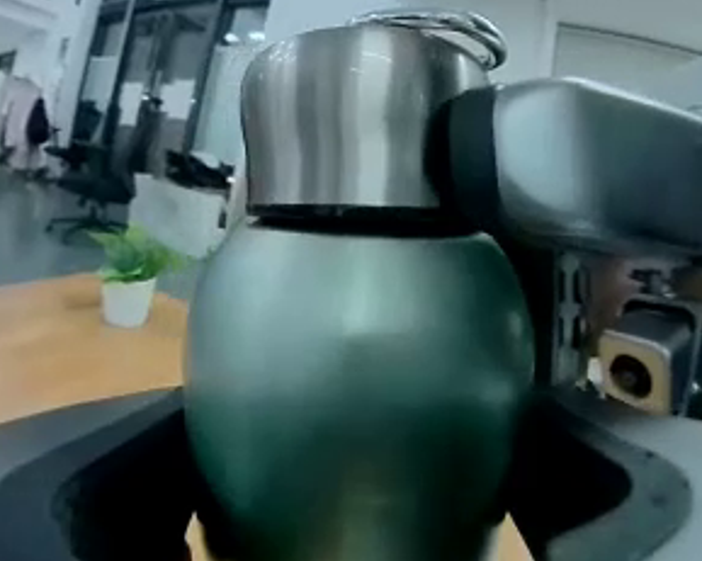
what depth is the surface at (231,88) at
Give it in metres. I'd estimate 3.199 metres.
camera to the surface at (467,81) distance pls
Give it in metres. Approximately 0.063 metres.
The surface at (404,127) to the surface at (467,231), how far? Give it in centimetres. Estimated: 2.4 centimetres.
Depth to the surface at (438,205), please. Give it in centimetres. Its depth is about 6.6 centimetres.
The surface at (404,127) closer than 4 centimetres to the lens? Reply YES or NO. NO
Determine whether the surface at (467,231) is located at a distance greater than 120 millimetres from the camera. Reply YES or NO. NO
